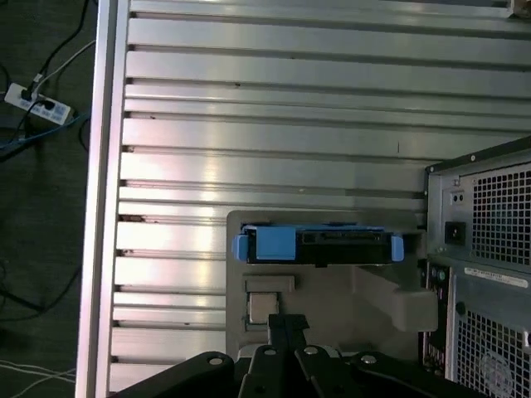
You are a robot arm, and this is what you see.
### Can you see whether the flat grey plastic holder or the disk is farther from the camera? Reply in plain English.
the flat grey plastic holder

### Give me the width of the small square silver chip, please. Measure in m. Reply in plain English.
About 0.033 m.

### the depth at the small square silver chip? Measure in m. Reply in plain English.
Around 0.358 m.

